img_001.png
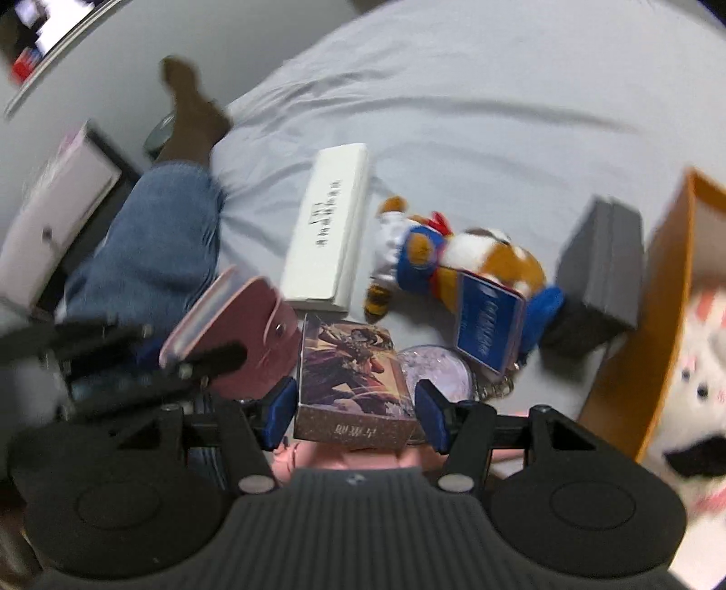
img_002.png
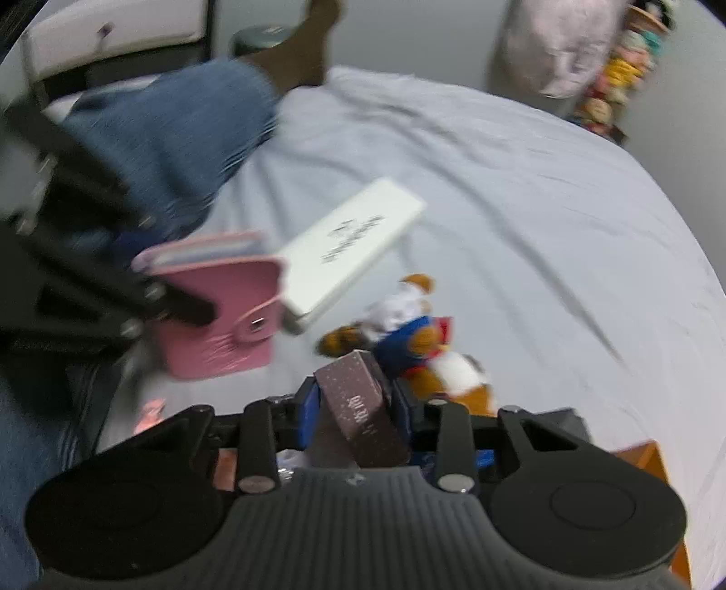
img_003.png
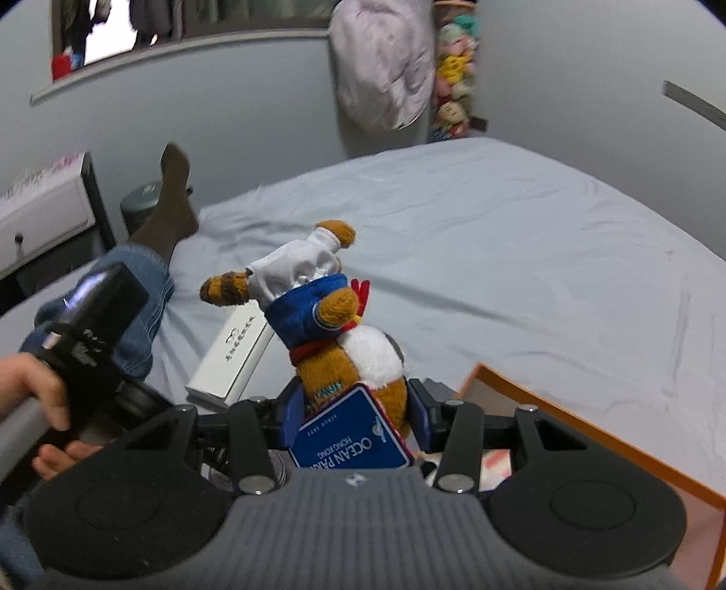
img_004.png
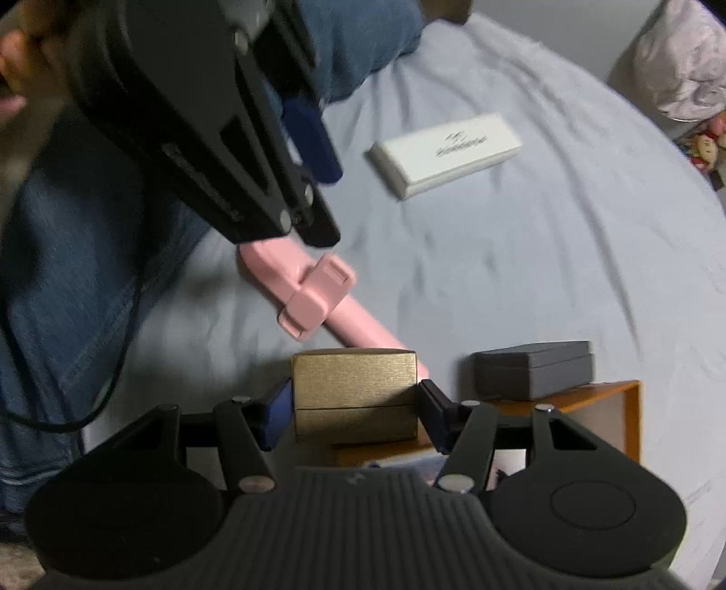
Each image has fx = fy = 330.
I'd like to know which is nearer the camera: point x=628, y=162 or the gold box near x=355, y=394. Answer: The gold box near x=355, y=394.
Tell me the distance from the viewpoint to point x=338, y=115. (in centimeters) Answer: 22.8 cm.
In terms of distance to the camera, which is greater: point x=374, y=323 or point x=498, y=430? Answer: Point x=374, y=323.
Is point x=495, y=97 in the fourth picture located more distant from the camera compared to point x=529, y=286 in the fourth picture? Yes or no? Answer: Yes.
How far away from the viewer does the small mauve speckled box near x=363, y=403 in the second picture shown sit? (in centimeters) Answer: 12.9 cm.
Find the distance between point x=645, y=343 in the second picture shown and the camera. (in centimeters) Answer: 33.5 cm.
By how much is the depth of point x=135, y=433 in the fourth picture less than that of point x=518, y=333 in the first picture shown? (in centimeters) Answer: 10.0 cm.
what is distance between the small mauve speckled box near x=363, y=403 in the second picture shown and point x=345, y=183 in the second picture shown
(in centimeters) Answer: 26.1 cm.
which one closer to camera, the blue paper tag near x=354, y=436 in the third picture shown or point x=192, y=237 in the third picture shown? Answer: The blue paper tag near x=354, y=436 in the third picture shown.
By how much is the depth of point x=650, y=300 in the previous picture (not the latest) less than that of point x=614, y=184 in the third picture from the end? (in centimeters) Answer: 10.2 cm.
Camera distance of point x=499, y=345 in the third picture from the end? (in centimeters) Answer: 27.7 cm.
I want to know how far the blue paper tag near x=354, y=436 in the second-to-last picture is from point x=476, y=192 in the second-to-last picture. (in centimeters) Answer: 75.9 cm.
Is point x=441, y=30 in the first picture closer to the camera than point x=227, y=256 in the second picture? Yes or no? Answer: No.
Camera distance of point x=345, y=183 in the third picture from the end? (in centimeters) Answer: 33.3 cm.
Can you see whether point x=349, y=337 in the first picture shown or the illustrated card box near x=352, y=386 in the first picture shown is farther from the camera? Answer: Point x=349, y=337 in the first picture shown.
